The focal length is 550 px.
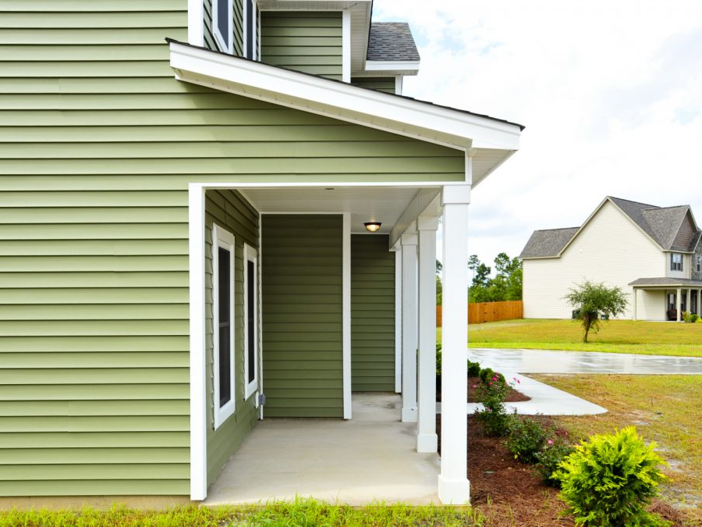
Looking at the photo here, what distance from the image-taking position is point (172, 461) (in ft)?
14.2

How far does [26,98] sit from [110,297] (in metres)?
1.72

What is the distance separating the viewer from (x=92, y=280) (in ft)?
14.3

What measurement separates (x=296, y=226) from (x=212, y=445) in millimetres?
3683

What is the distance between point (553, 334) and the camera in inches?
1008

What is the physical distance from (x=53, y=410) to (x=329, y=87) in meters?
3.31

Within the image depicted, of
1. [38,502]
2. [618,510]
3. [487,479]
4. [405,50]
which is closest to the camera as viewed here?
[618,510]

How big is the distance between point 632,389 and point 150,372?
9621 millimetres

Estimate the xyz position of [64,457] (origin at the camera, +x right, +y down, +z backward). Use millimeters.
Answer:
(-2243, 1513, -4283)

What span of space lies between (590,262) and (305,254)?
33.8 m

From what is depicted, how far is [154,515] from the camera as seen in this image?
4.14 m

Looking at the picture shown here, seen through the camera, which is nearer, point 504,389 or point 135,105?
point 135,105

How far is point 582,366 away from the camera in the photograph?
14.5 metres

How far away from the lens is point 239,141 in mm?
4408

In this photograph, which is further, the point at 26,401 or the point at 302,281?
the point at 302,281

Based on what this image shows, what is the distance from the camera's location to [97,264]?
4368mm

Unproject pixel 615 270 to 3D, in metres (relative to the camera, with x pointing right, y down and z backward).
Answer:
(17.28, 0.46, -36.26)

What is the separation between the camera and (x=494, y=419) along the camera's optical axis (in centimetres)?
682

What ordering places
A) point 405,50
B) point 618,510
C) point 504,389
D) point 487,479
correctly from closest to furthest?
point 618,510 < point 487,479 < point 504,389 < point 405,50

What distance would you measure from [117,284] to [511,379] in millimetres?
9166

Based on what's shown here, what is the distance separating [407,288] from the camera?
7.85 m

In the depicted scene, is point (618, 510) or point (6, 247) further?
point (6, 247)

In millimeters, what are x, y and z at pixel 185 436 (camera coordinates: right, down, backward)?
(-1306, 1364, -4325)
